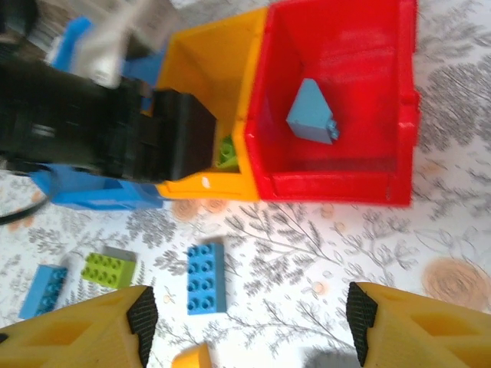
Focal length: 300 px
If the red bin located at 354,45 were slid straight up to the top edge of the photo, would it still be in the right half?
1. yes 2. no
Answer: 1. yes
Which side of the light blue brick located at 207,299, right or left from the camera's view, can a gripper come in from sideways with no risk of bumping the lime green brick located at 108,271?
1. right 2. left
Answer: 1. right
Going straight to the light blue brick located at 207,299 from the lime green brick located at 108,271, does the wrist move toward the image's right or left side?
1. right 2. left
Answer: 1. right
